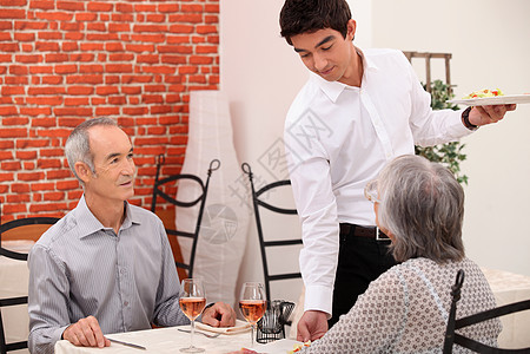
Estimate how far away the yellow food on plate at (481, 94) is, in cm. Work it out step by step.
Endpoints: (464, 97), (503, 93)
True span ≈ 12.2 cm
Apparent span = √((503 - 464)² + (97 - 93)²) = 39 px
Focal length ≈ 780 px
Distance from the camera = focal length × true span / apparent span = 780 × 12.2 / 39 = 244.0 cm
